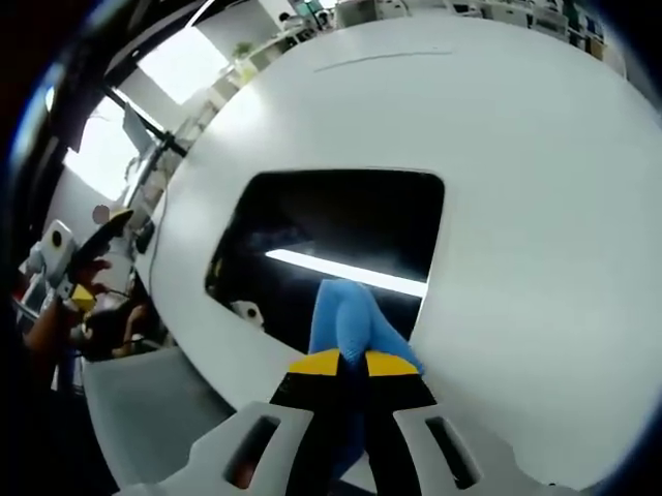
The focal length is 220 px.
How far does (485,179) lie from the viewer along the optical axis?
0.139 meters

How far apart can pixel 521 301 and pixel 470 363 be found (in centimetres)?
5.2

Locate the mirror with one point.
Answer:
(331, 233)

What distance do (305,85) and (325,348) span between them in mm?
457

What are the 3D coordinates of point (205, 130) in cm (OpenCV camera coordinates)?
(-47.0, -41.9, 55.3)

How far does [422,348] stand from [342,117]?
263 millimetres

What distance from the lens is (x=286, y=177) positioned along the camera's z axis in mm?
223

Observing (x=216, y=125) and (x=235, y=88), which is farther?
(x=235, y=88)

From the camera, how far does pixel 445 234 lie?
138 mm

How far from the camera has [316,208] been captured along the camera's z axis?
18.8cm

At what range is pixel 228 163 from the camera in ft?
1.053

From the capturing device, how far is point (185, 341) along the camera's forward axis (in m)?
0.212

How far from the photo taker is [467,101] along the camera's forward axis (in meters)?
0.174

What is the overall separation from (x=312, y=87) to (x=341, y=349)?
0.422 metres

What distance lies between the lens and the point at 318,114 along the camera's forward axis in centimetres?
26.3

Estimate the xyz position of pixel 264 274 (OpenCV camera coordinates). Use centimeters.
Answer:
(-6.9, 1.9, 18.4)

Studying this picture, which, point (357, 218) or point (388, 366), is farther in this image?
point (357, 218)

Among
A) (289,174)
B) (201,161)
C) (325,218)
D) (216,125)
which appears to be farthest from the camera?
(216,125)
